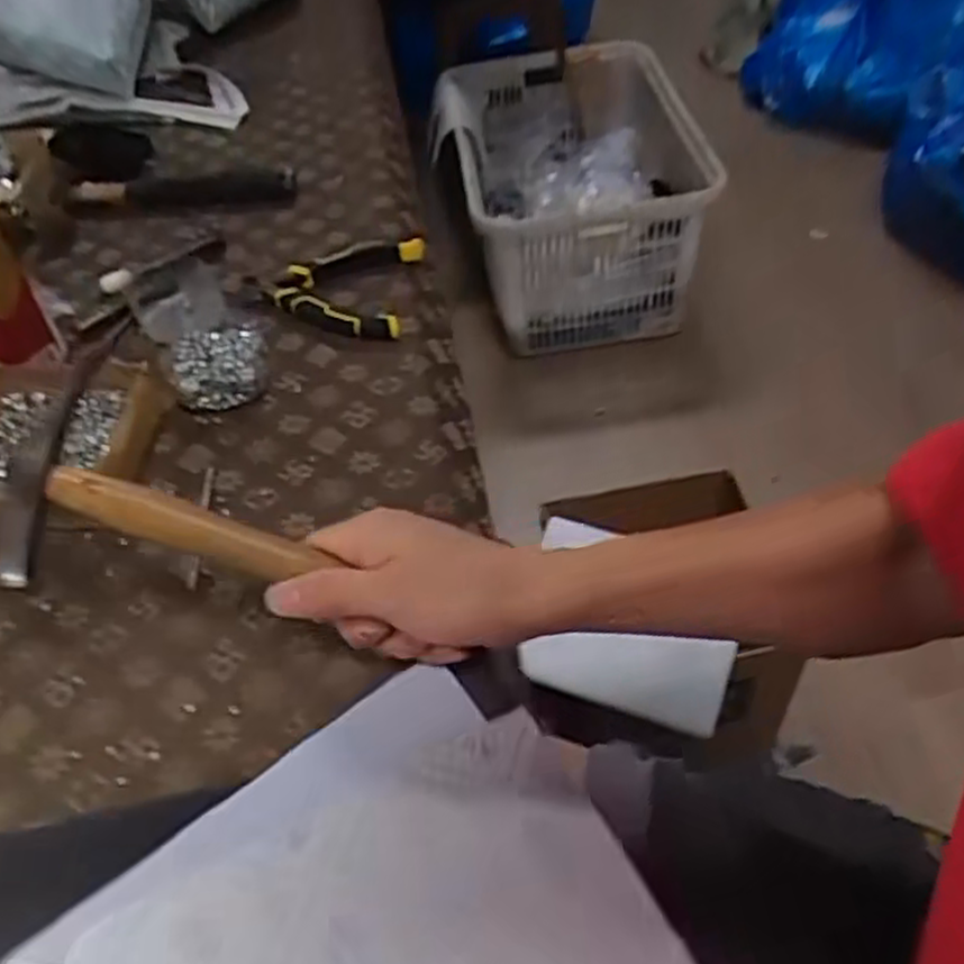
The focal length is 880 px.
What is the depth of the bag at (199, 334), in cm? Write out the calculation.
Opposite edges: (174, 265), (248, 403)
True size ≈ 12.1 cm
Size in pixels = √((248 − 174)² + (403 − 265)²) = 157 px
Distance from the camera = focal length × true size / size in pixels = 880 × 12.1 / 157 = 67.8 cm
